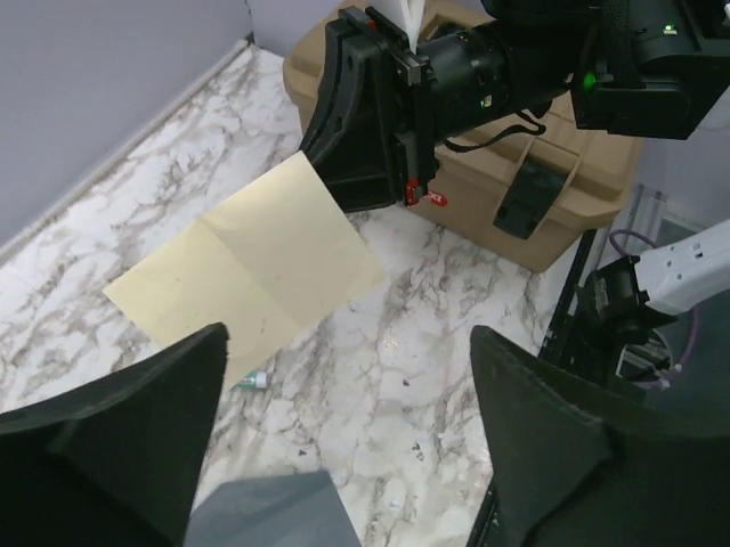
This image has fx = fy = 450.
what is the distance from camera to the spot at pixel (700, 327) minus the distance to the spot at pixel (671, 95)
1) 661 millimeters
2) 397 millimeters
2
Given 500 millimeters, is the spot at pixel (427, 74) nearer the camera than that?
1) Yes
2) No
1
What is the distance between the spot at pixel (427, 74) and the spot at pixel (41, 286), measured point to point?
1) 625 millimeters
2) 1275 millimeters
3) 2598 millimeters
1
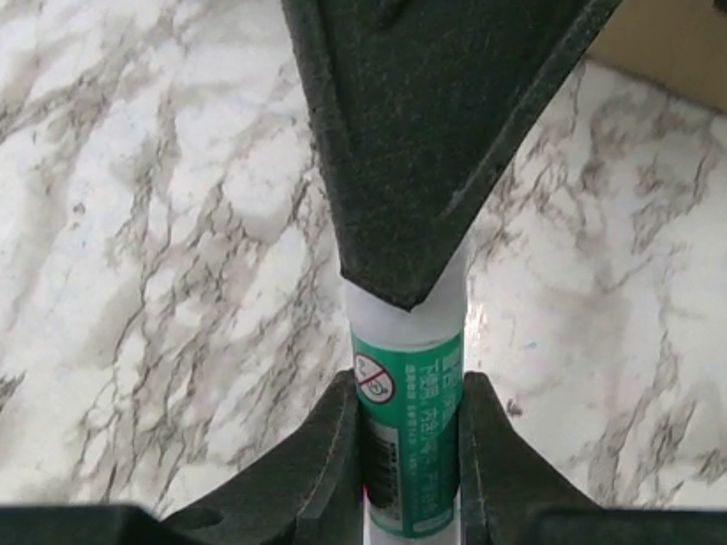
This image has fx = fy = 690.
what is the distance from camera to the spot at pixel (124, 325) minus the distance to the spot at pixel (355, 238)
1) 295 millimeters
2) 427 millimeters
1
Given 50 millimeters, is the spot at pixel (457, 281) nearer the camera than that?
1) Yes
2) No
2
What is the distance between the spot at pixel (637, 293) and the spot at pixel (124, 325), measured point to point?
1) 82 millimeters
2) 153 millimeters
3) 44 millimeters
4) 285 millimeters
4
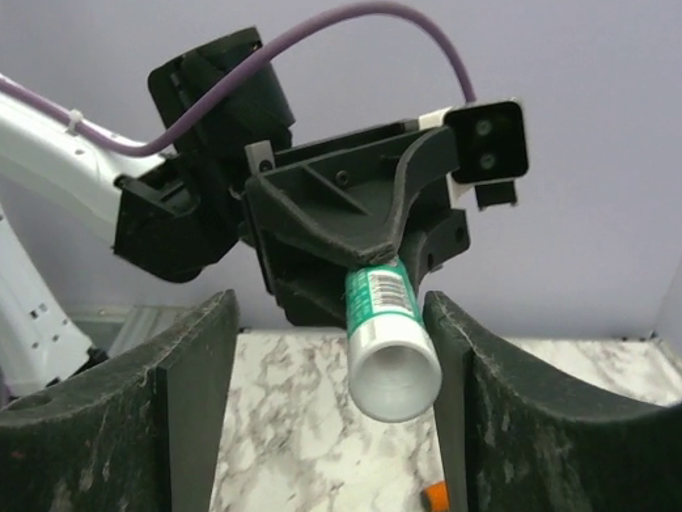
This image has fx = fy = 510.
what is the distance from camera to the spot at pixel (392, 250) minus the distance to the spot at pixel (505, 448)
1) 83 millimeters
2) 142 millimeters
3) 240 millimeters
1
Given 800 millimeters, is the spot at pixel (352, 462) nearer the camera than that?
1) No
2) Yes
2
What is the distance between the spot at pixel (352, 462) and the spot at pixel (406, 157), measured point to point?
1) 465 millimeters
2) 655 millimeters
1
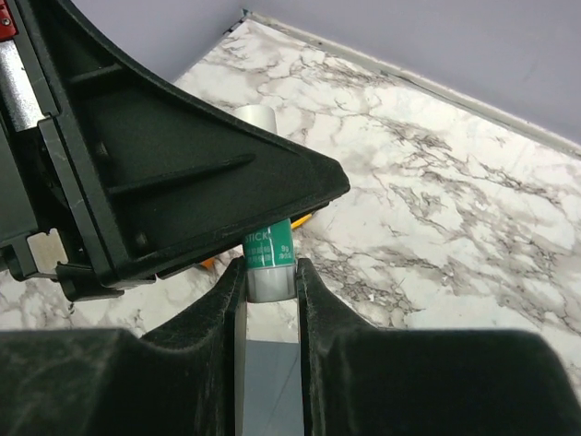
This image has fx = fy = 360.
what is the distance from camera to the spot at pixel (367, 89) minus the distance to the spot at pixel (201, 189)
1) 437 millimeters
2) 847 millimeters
1
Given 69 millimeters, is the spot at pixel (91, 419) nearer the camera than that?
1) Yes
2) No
1
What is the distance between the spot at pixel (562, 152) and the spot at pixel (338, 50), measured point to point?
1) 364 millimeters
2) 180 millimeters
1
